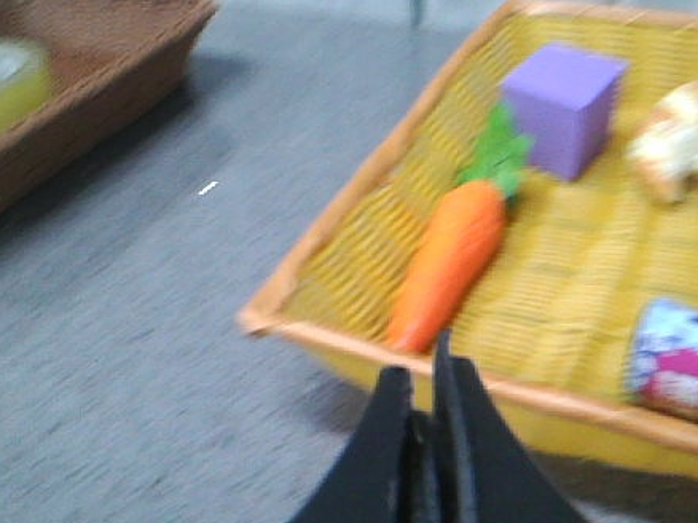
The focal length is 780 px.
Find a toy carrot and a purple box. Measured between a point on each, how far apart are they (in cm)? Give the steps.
Toy carrot: at (462, 236), depth: about 42.9 cm
Purple box: at (563, 91), depth: about 49.6 cm
Difference across the image: about 11.2 cm
Depth difference = 49.6 - 42.9 = 6.7 cm
Straight-line distance = sqrt(difference across the image^2 + depth difference^2) = sqrt(11.2^2 + 6.7^2) = 13.1 cm
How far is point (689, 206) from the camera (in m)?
0.500
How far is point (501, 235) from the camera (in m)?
0.455
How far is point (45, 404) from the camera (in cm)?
38.6
